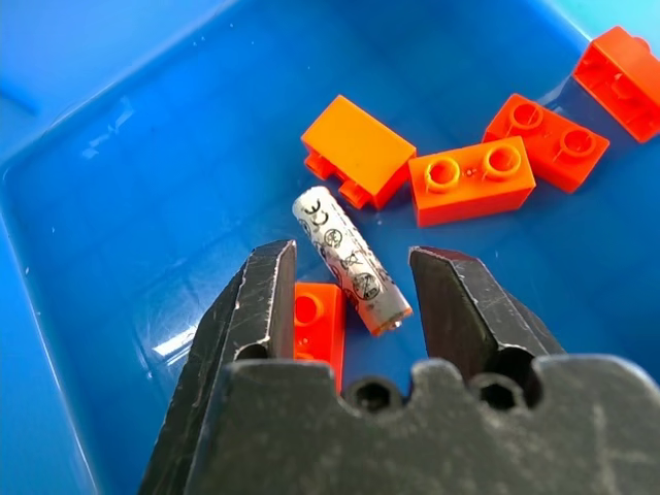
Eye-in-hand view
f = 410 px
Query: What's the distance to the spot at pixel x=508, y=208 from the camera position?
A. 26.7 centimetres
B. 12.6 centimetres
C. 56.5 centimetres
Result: B
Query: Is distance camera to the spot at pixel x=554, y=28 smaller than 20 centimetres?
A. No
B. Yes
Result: B
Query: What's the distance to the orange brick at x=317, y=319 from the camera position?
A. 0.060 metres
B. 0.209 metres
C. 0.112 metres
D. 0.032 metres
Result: C
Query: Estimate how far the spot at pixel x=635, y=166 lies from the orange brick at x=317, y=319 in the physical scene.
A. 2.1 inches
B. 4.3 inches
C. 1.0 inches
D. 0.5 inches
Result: B
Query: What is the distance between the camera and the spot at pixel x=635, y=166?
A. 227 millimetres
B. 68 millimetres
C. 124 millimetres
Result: C
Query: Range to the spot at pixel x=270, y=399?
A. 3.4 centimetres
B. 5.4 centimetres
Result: B
